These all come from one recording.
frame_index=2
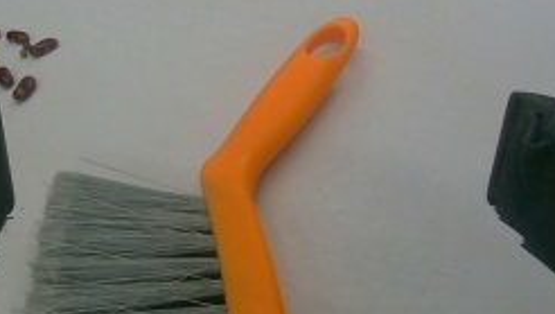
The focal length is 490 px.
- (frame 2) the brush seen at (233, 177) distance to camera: 17.6 cm
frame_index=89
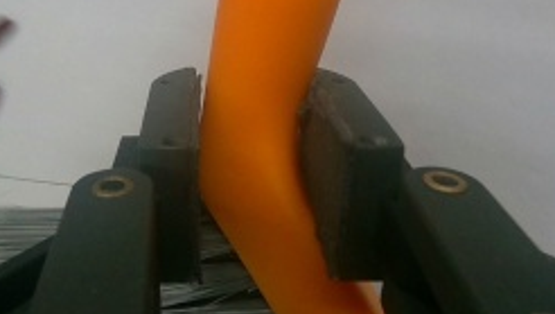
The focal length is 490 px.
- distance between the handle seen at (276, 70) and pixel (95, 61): 12.4 cm
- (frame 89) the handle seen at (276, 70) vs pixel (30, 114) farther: pixel (30, 114)
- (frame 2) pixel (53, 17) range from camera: 27.3 cm
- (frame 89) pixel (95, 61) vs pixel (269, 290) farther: pixel (95, 61)
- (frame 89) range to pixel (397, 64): 16.6 cm
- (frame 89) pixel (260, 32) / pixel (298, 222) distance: 3.6 cm
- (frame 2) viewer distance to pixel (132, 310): 15.7 cm
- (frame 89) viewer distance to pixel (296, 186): 9.6 cm
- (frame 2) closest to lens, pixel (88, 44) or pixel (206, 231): pixel (206, 231)
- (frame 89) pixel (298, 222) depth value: 9.5 cm
